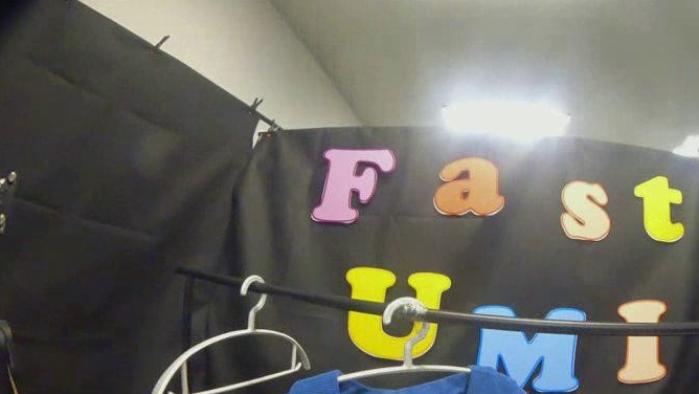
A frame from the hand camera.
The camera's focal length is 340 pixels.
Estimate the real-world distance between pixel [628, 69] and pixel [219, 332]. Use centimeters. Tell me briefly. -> Around 307.7 centimeters.
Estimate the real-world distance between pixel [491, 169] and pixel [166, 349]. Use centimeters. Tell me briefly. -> Around 133.3 centimeters.
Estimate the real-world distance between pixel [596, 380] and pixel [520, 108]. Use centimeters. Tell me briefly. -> Around 275.6 centimeters.
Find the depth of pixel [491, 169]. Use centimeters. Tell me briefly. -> 104.3 centimeters, roughly.
